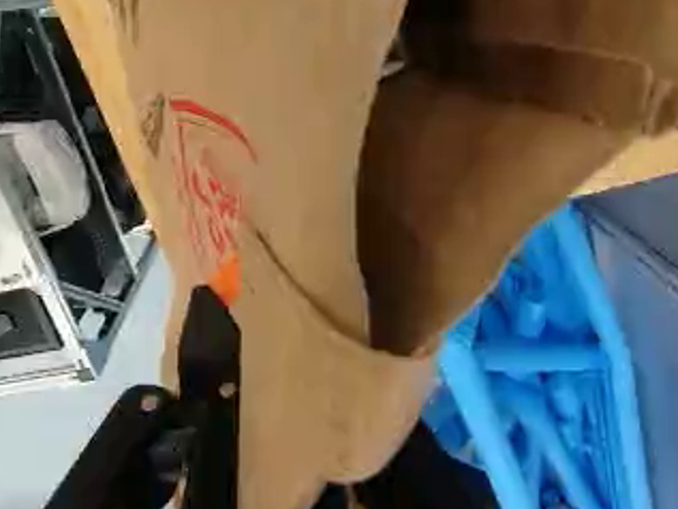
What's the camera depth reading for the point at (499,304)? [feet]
The depth is 4.0 ft.
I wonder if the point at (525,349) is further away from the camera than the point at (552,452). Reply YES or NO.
NO.
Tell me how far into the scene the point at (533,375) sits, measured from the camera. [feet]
The depth is 4.0 ft.
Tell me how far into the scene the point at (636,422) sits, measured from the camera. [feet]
It's 4.1 ft away.
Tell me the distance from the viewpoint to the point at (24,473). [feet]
The depth is 5.2 ft.
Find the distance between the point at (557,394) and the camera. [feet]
The point at (557,394) sits about 4.1 ft away.
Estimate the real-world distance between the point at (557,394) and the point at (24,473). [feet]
It's about 5.1 ft.
